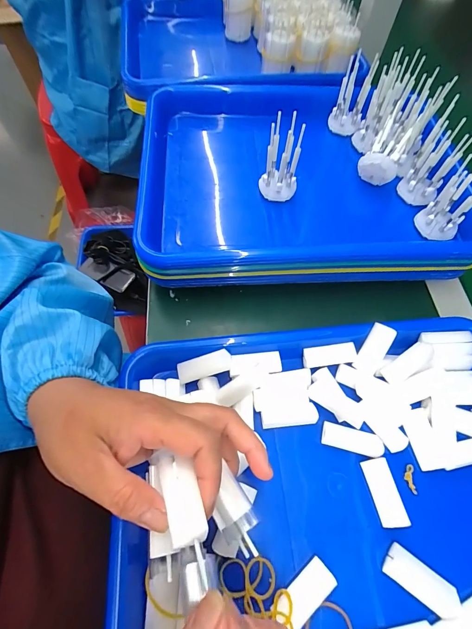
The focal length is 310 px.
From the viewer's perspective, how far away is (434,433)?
258mm

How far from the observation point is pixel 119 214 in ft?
3.535

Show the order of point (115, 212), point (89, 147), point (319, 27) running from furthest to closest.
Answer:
point (115, 212), point (89, 147), point (319, 27)

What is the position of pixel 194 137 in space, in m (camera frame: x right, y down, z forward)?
(-0.051, -0.217, 0.385)

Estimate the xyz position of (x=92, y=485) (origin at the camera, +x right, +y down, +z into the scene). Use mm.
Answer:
(-75, 89, 164)

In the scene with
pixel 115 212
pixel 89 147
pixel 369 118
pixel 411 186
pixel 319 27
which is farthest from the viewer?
pixel 115 212

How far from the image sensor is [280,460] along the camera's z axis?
0.258 m

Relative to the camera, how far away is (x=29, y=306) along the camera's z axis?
0.230 meters

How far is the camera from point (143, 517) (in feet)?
0.542

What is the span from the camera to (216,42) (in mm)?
487

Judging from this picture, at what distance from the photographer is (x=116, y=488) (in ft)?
0.538

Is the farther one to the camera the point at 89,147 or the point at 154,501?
the point at 89,147

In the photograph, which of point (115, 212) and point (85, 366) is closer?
point (85, 366)

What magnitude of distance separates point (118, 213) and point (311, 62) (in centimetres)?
82.6

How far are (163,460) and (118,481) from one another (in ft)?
0.089

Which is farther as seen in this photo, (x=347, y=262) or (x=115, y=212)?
(x=115, y=212)

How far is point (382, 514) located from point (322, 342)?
0.137 m

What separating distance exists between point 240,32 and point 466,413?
0.581 m

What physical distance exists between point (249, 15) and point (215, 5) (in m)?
0.081

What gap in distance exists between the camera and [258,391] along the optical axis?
26.3 centimetres

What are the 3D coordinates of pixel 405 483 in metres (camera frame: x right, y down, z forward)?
(0.133, 0.134, 0.248)

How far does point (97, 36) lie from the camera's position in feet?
2.240

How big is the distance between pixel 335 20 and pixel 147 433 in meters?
0.529
